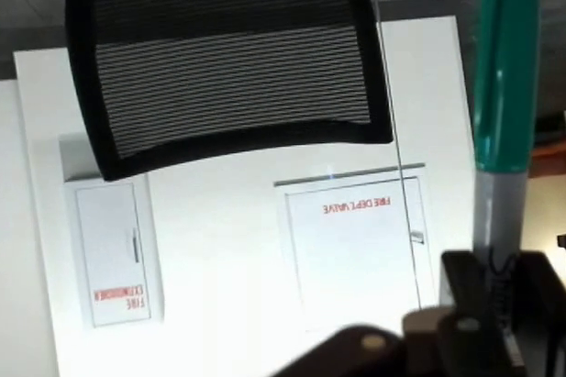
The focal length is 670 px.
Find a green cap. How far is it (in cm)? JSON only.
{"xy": [516, 47], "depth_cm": 13.9}
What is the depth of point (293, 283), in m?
3.576
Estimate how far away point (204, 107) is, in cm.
106.9
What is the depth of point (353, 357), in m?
0.116
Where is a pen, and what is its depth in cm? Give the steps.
Pixel: (504, 232)
Endpoints: (474, 129), (533, 132)
Size in pixels = sqrt((533 - 474)^2 + (132 - 129)^2) = 59 px
Real size ≈ 1.3 cm
Depth = focal length * real size / size in pixels = 670 * 1.3 / 59 = 14.8 cm
